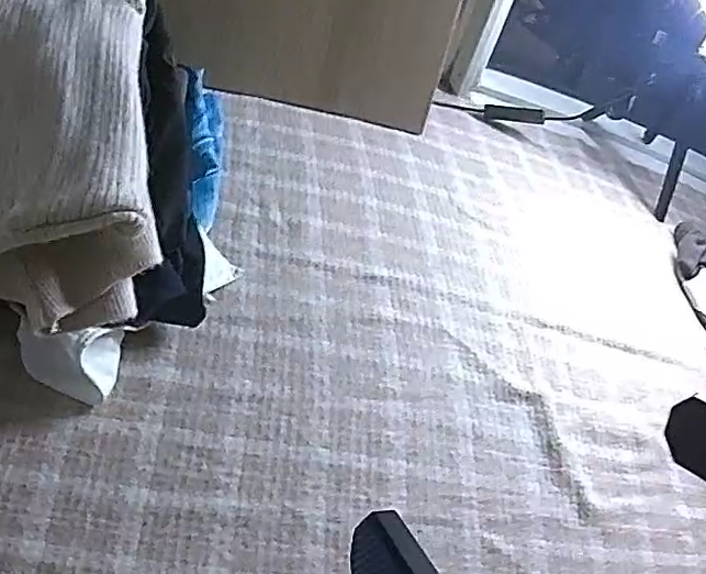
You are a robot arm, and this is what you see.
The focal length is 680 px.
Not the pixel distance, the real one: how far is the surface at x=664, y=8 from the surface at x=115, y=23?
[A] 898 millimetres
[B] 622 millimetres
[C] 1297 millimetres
B
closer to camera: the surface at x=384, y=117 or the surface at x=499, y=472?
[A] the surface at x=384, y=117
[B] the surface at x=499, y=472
B
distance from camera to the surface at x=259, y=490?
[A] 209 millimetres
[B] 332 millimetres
B
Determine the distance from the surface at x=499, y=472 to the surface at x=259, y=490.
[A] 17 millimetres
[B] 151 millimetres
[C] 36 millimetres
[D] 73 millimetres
B
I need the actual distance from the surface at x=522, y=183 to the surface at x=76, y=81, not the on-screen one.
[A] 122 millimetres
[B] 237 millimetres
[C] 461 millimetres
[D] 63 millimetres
C
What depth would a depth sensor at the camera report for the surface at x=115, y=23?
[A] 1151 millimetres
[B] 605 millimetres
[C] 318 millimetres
C
